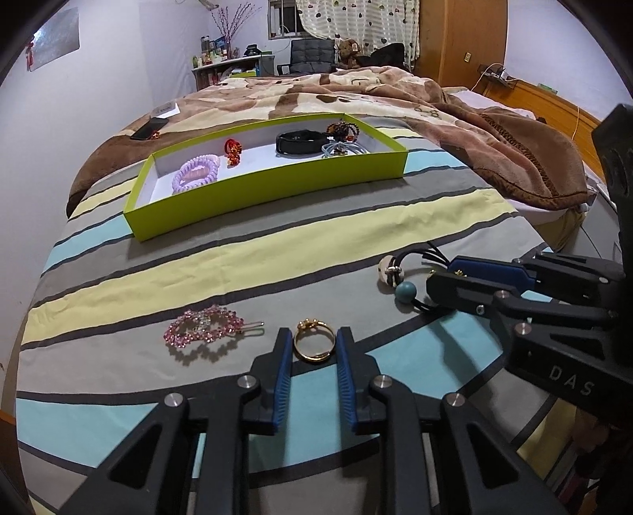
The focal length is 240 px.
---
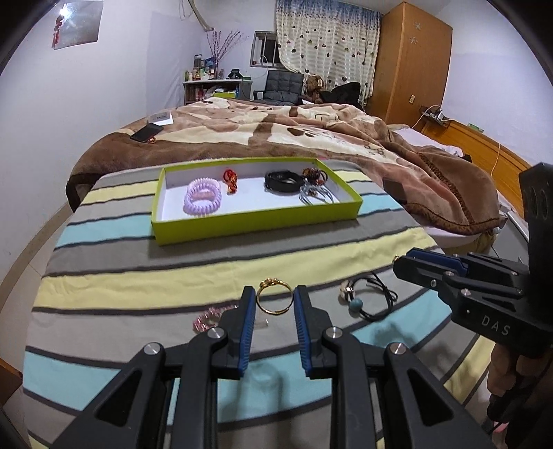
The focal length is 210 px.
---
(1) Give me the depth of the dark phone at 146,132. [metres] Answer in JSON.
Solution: {"estimate_m": 0.668}
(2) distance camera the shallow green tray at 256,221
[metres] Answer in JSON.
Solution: {"estimate_m": 0.242}
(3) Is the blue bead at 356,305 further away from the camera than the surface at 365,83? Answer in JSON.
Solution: {"estimate": false}
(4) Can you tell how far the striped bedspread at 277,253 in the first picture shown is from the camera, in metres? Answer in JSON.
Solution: {"estimate_m": 0.165}
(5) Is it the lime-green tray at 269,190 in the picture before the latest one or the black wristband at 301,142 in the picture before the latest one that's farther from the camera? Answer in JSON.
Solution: {"estimate": "black wristband"}
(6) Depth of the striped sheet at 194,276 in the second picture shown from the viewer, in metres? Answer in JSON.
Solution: {"estimate_m": 0.195}
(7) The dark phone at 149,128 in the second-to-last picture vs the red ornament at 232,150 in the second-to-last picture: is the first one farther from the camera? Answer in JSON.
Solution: {"estimate": true}
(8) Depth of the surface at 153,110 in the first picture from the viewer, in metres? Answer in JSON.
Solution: {"estimate_m": 0.637}
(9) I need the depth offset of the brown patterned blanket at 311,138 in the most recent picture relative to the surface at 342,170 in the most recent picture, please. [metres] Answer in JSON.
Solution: {"estimate_m": 0.339}
